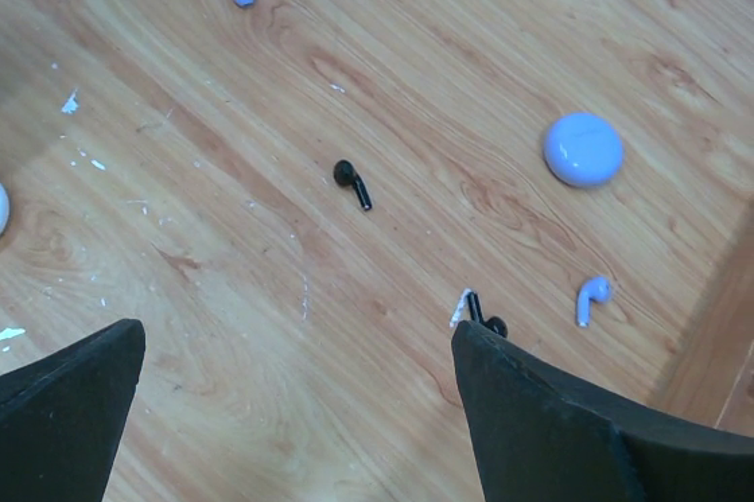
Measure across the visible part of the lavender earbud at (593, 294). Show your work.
Actual size ≈ 2.7 cm
Edges: (576, 315), (606, 280)
Size in pixels = √((606 - 576)² + (315 - 280)²) = 46 px
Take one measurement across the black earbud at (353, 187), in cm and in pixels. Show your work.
Actual size ≈ 3.3 cm
Edges: (336, 162), (368, 209)
Size in pixels = √((368 - 336)² + (209 - 162)²) = 57 px
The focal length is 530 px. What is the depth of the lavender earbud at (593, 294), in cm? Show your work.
Depth = focal length · actual size / size in pixels = 530 · 2.7 / 46 = 31.1 cm
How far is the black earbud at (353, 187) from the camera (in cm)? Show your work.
Depth = focal length · actual size / size in pixels = 530 · 3.3 / 57 = 30.7 cm
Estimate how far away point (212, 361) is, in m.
0.271
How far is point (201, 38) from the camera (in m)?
0.328
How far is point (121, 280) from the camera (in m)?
0.276
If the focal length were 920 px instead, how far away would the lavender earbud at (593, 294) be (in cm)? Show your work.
Depth = focal length · actual size / size in pixels = 920 · 2.7 / 46 = 54.0 cm
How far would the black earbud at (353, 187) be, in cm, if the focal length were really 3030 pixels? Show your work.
Depth = focal length · actual size / size in pixels = 3030 · 3.3 / 57 = 175.4 cm
